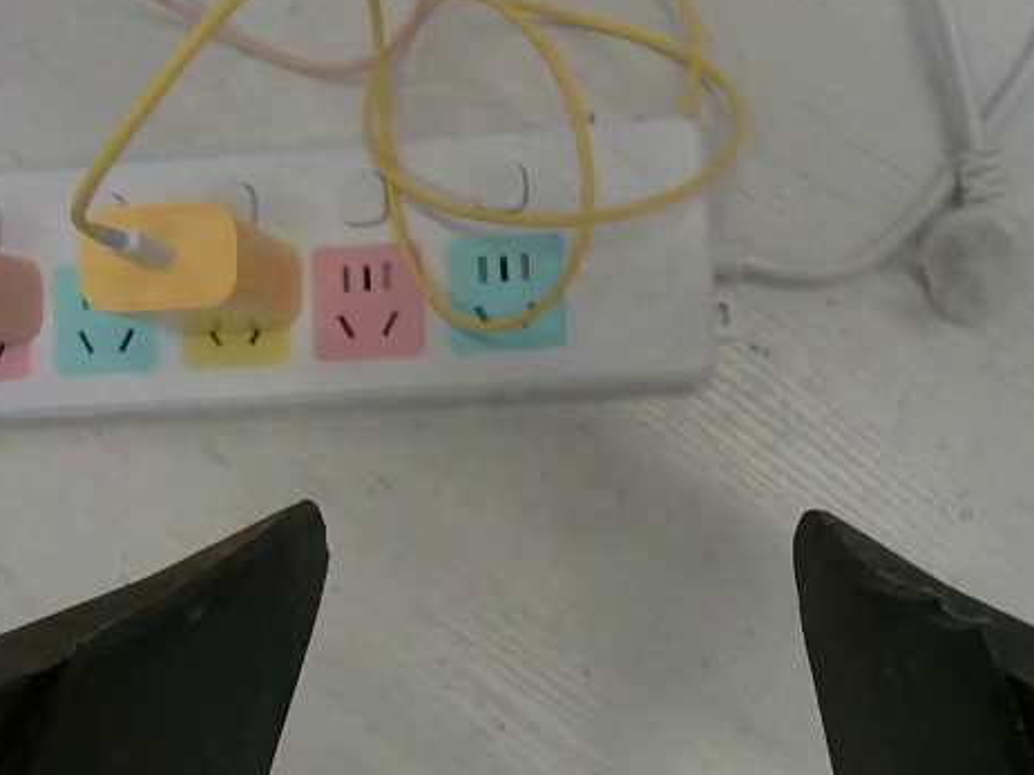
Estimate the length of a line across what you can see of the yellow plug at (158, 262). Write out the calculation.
True size ≈ 5.7 cm
Edge pixels: (79, 260), (300, 266)
Size in pixels = √((300 - 79)² + (266 - 260)²) = 221 px
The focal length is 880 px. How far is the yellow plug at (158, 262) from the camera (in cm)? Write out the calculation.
Distance = focal length × true size / size in pixels = 880 × 5.7 / 221 = 22.7 cm
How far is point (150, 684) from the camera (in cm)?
9.2
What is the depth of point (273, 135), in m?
0.294
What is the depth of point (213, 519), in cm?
29.4
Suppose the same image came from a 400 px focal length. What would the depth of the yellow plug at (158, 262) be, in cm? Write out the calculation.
Distance = focal length × true size / size in pixels = 400 × 5.7 / 221 = 10.3 cm
